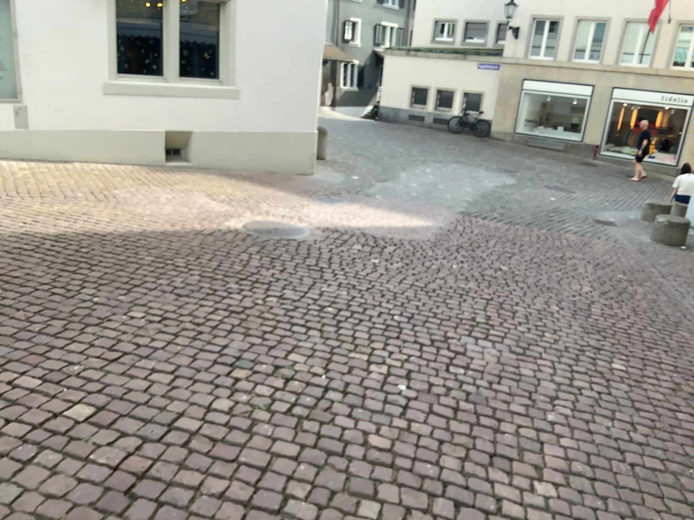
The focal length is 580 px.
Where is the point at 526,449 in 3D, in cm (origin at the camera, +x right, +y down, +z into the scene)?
(84, 87, 265)

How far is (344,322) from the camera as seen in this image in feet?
12.8

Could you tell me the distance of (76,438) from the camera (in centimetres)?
225

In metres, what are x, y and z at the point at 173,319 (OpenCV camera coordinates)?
(-1.03, 0.36, 3.56)

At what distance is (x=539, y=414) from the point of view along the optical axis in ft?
9.84

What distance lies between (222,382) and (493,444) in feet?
4.33

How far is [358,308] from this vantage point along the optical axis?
420cm

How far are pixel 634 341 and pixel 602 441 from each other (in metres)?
1.88

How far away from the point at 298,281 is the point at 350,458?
2.39 m

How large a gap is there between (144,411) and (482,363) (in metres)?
2.01

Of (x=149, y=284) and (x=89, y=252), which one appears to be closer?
(x=149, y=284)

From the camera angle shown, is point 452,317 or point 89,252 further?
point 89,252

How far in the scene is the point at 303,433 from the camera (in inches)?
99.0

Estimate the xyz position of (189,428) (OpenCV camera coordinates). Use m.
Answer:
(-0.63, 0.70, 2.43)

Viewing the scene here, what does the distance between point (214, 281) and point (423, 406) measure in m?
2.10

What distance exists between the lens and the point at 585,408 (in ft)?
10.3

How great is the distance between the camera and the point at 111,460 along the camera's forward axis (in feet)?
7.07

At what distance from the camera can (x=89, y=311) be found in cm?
351

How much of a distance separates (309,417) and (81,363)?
1167mm

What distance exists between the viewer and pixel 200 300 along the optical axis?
3947mm
